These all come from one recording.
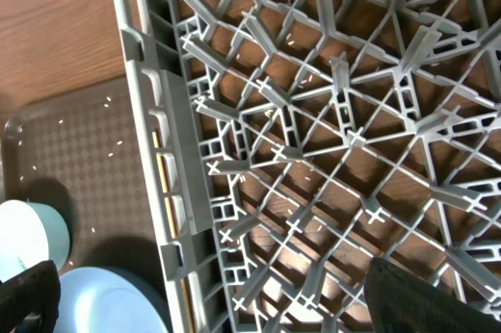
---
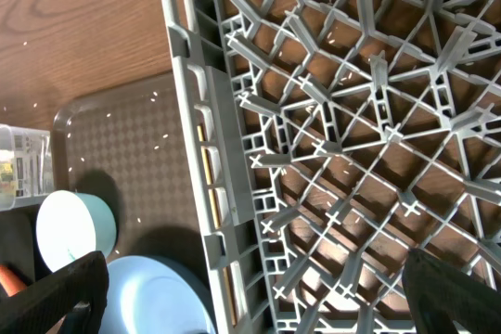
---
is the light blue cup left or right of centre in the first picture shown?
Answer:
left
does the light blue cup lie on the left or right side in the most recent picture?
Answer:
left
